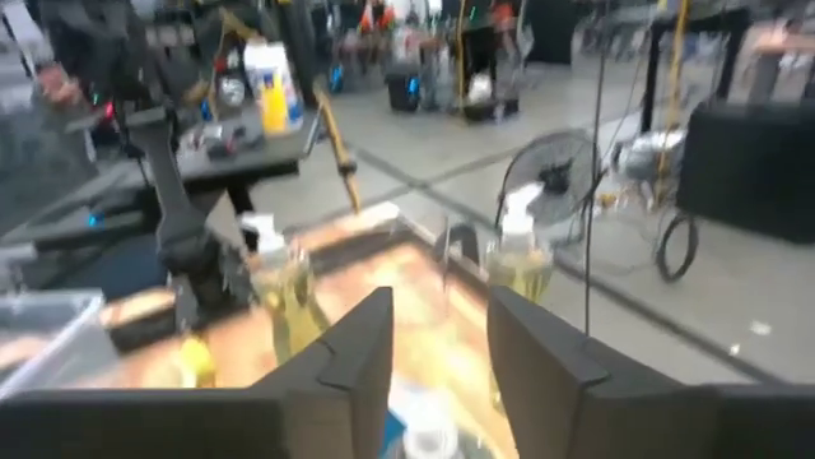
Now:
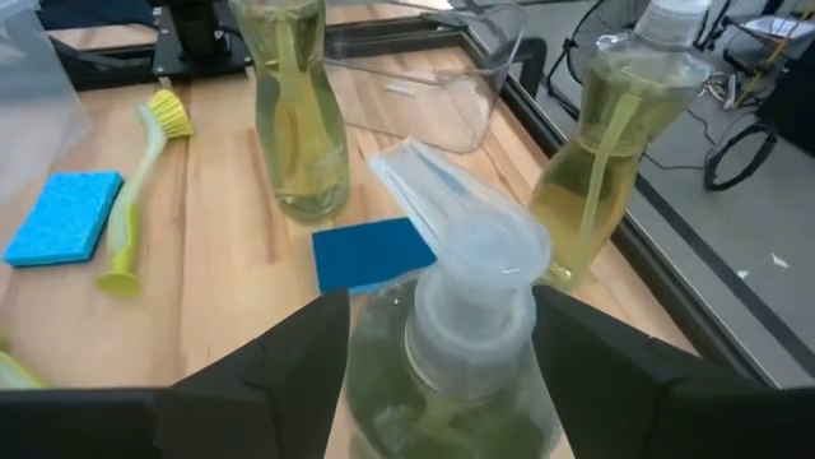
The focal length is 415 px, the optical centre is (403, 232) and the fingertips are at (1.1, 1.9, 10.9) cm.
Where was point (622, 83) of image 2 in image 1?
[509, 272]
